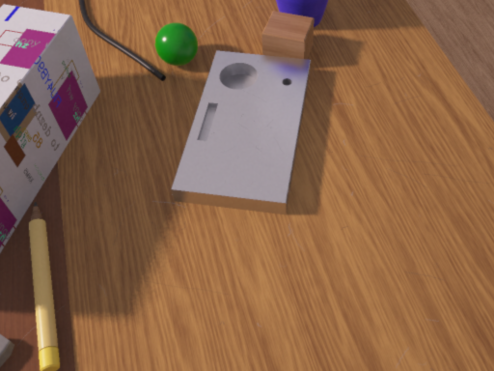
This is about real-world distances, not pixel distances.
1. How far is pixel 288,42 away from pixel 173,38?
Around 10.5 centimetres
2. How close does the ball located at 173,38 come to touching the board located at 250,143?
Around 1.8 centimetres
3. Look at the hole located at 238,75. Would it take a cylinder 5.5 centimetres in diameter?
Nope
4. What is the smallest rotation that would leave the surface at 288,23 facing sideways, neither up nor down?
Around 90°
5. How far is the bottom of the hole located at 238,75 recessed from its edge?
Around 1.4 centimetres
